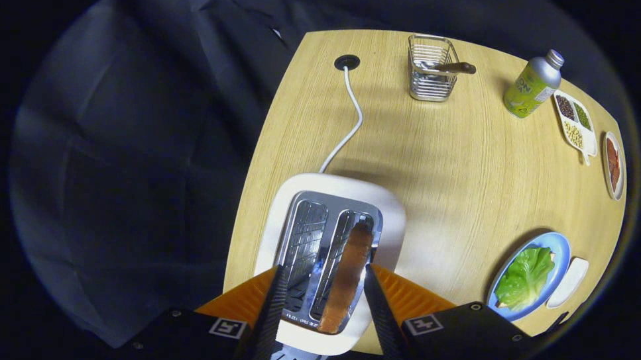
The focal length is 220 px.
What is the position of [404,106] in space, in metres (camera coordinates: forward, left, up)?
(0.356, -0.153, 0.154)

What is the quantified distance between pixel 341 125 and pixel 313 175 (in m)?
0.219

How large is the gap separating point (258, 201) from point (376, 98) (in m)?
0.324

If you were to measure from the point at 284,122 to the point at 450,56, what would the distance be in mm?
353

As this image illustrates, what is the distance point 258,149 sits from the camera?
442 millimetres

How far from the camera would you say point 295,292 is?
194 mm

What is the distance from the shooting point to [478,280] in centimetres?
25.1

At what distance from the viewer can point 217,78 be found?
2.000ft

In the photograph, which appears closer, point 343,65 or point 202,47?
point 343,65

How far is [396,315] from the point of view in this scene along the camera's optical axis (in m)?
0.077

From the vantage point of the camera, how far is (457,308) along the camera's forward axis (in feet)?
0.215

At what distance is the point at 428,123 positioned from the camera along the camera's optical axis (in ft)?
1.101

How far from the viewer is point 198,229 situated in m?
0.616

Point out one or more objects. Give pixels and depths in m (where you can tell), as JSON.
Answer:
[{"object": "toaster", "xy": [331, 252], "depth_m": 0.188}, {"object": "metal cap", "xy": [555, 59]}, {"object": "wooden table", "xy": [457, 173], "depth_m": 0.304}, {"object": "small white dish", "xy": [568, 282]}, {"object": "white power cord", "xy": [360, 117]}, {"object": "blue plate", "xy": [559, 252]}]

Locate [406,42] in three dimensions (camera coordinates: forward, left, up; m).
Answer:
(0.376, -0.198, 0.368)

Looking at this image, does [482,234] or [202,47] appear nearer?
[482,234]

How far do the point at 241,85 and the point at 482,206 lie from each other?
0.820 meters

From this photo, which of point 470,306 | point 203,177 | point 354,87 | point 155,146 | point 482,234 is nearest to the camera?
point 470,306
